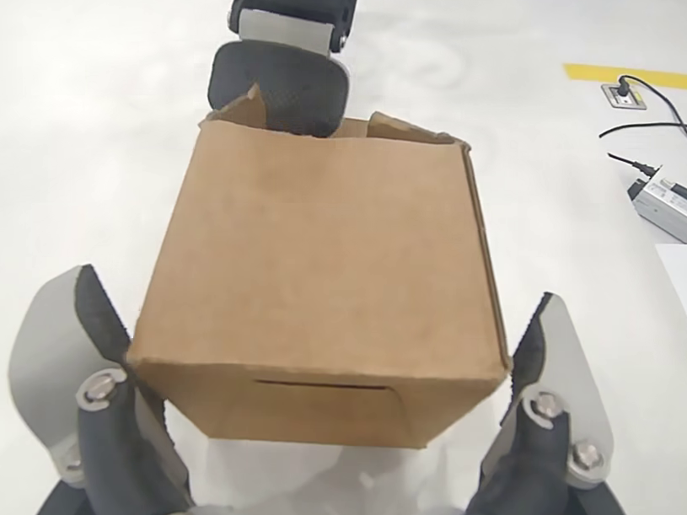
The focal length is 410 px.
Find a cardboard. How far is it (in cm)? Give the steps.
Pixel: (324, 299)
Endpoints: (161, 249), (499, 314)
Apparent size = √((499 − 161)² + (314 − 249)²) = 344 px
Real size ≈ 8.4 cm
Depth = focal length × real size ÷ apparent size = 410 × 8.4 ÷ 344 = 10.0 cm
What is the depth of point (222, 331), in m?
0.09
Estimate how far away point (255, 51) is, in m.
0.17
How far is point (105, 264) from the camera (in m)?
0.19
